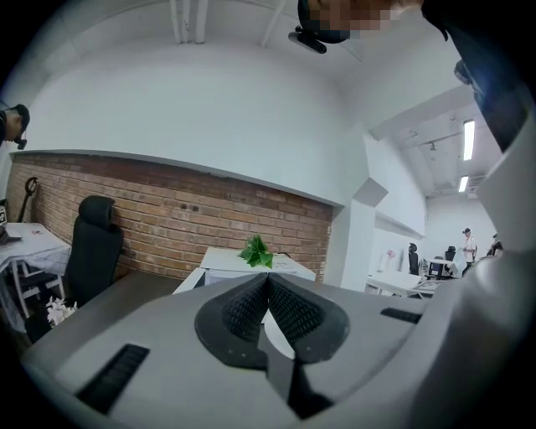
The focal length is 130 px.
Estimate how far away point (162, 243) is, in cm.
59.5
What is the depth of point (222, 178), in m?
0.739
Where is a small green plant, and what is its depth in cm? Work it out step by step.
Pixel: (257, 250)
Edge pixels: (247, 243), (272, 266)
Apparent span = √((272 - 247)² + (266 - 243)²) = 34 px
Physical span ≈ 13.8 cm
Depth = focal length · physical span / apparent span = 130 · 13.8 / 34 = 52.8 cm
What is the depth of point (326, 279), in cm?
94.7
